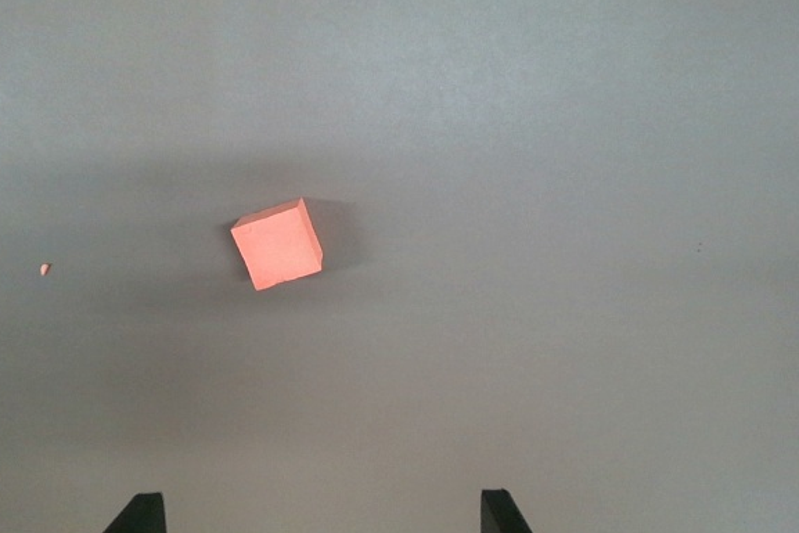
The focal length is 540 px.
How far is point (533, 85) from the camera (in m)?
0.48
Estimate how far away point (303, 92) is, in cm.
47.7
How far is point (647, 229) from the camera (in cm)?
52.4
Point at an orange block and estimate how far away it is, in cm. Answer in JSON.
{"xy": [280, 244], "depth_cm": 46.5}
